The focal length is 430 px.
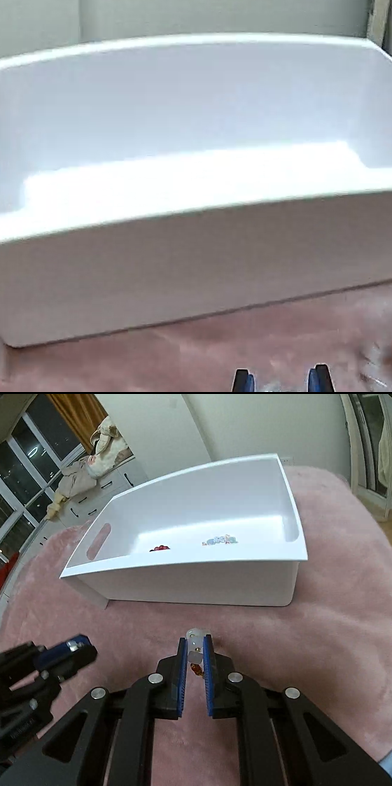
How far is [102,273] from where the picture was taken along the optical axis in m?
0.190

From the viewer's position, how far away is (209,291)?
0.719 feet

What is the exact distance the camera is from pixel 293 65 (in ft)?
1.026

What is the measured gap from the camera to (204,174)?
333 millimetres

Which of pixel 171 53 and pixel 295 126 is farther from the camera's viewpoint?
pixel 295 126

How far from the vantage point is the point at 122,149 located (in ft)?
1.091

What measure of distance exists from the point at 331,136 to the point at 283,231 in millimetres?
197

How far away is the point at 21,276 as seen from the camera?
179 millimetres

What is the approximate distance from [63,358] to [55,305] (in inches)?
1.62

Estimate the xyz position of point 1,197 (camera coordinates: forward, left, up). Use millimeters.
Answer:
(269, 131, 4)

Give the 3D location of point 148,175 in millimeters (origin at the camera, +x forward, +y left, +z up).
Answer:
(331, 36, 16)

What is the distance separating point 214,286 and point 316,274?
0.057 m

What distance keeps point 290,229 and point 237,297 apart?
0.059 metres

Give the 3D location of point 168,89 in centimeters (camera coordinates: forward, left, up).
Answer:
(30.8, 2.2, 7.8)

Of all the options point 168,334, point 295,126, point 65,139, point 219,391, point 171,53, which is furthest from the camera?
point 295,126

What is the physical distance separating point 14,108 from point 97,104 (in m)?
0.061

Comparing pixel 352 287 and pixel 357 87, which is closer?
pixel 352 287

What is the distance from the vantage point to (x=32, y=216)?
155 mm

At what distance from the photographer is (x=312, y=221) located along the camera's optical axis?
0.625ft

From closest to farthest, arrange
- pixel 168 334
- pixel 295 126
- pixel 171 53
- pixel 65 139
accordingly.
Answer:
1. pixel 168 334
2. pixel 171 53
3. pixel 65 139
4. pixel 295 126

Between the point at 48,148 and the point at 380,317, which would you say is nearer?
the point at 380,317

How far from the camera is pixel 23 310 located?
7.75 inches

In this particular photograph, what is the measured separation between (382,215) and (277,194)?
6.9cm
